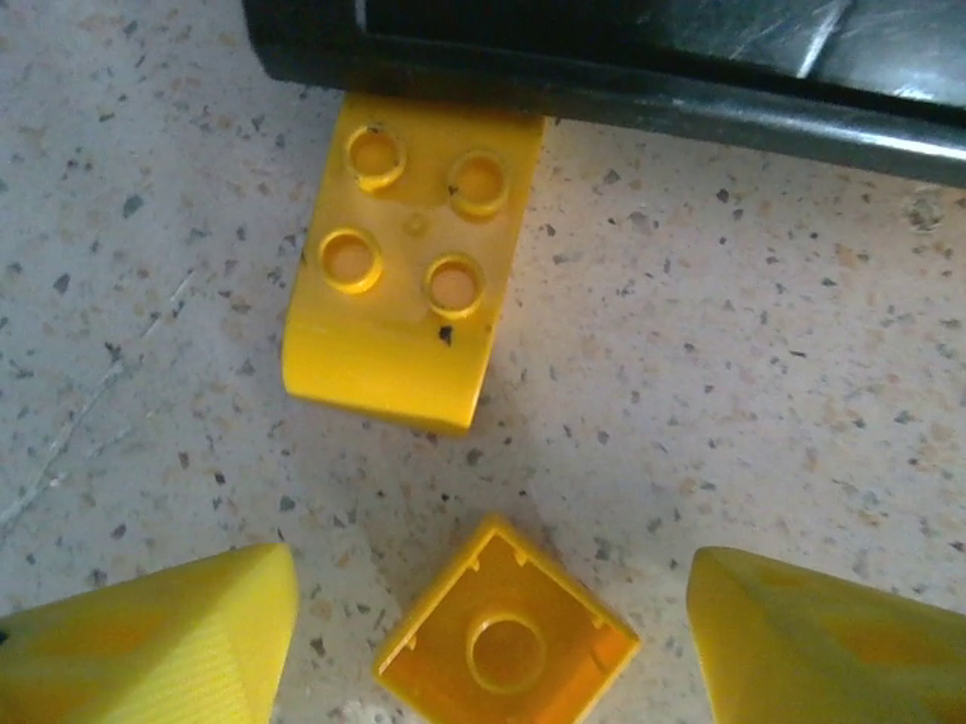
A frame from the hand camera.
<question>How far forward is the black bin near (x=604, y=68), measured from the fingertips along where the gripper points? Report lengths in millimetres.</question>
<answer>20</answer>
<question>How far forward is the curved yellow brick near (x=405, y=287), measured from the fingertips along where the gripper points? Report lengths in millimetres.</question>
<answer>16</answer>
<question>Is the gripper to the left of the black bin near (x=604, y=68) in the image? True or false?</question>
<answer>True</answer>
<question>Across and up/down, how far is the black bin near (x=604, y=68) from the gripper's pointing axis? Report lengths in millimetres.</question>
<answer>15 right and 72 up</answer>
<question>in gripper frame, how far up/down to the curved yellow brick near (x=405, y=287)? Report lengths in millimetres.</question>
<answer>42 up</answer>
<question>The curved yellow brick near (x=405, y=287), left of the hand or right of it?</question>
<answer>left</answer>
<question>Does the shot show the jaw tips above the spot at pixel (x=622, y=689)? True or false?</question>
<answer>True</answer>
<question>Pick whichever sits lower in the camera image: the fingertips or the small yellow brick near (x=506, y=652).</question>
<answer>The small yellow brick near (x=506, y=652)</answer>
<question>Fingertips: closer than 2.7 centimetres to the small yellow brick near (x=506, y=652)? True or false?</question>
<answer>True</answer>
